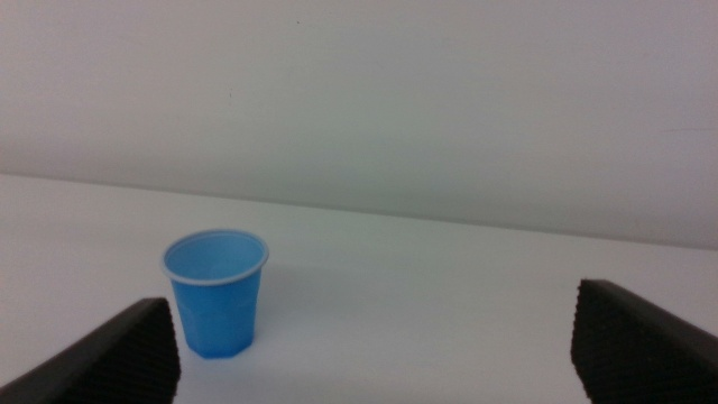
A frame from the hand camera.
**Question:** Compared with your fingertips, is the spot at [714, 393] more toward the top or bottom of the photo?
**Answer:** The spot at [714, 393] is nearer the bottom of the photo than the fingertips.

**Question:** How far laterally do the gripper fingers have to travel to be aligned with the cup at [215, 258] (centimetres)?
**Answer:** Estimate: 11.5 cm to the left.

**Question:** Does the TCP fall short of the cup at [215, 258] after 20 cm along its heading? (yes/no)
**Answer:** yes

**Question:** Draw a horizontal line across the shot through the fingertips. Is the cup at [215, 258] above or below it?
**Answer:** In the shot, the cup at [215, 258] is above the fingertips.

